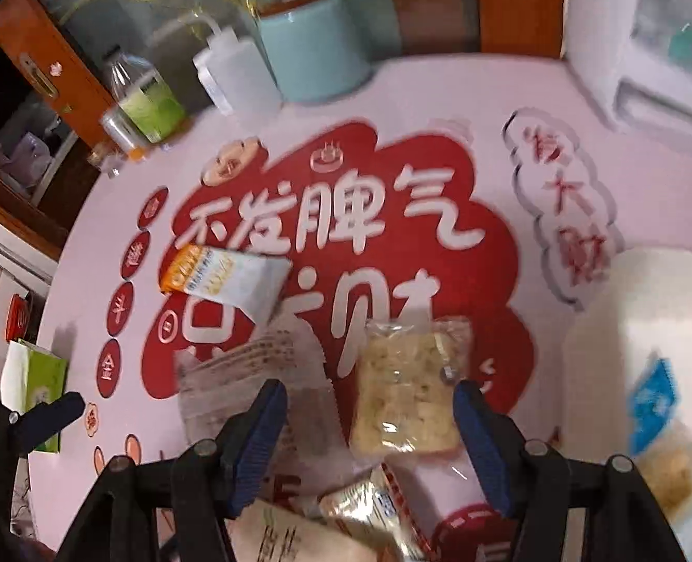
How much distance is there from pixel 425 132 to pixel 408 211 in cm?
9.8

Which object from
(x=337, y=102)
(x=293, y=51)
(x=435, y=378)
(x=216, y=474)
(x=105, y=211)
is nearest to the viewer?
(x=216, y=474)

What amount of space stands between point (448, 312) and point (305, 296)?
0.101 m

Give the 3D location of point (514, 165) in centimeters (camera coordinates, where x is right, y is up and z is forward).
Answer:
(14.2, 10.2, 23.1)

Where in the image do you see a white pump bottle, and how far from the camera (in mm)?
[234, 74], 297 mm

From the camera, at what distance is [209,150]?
36.1cm

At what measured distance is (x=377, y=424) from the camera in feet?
0.502

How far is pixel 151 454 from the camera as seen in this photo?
20.9cm

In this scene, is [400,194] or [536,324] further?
[400,194]

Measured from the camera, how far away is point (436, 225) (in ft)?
0.741

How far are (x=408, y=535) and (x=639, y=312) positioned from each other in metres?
0.193

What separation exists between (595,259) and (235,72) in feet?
1.315

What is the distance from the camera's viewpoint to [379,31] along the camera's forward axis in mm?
356

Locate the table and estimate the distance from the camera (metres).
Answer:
(473,115), 0.268 metres

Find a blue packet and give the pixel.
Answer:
[654, 401]

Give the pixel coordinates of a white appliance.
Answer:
(680, 84)

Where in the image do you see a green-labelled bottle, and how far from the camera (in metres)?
(146, 95), 0.320 metres

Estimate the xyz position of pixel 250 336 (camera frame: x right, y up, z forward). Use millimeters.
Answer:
(-72, -40, 229)

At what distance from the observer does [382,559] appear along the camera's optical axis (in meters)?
0.114

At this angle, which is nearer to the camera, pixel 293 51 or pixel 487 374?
pixel 487 374

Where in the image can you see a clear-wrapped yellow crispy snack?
(410, 391)

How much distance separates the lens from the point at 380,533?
0.132 meters

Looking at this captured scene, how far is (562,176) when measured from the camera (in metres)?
0.214
